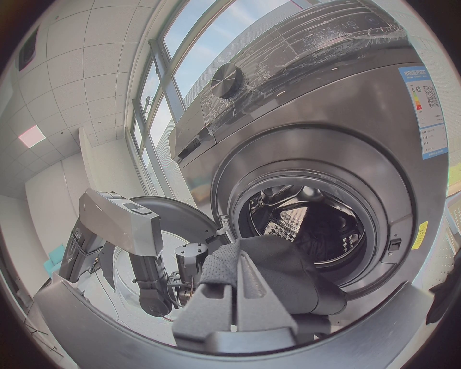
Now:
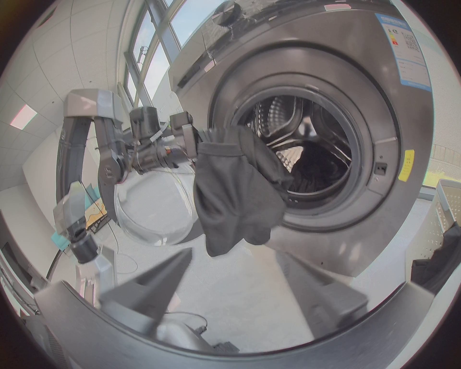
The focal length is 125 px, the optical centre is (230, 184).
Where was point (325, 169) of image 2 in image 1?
[333, 225]
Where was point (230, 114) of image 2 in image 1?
[234, 196]
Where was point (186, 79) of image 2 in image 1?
[186, 151]
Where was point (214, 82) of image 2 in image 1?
[216, 161]
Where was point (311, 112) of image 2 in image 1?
hidden
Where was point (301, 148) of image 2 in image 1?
[306, 208]
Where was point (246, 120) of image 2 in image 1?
[251, 197]
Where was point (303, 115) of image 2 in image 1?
hidden
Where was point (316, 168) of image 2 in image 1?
[323, 227]
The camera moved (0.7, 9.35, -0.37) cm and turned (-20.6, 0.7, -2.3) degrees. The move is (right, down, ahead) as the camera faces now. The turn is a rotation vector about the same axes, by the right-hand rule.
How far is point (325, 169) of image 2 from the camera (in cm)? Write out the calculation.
Same point in image 1: (333, 225)
Lens distortion: too large to triangulate
Depth ≈ 44.9 cm
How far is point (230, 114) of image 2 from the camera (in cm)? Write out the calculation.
Same point in image 1: (234, 196)
Lens distortion: too large to triangulate
Depth ≈ 27.8 cm
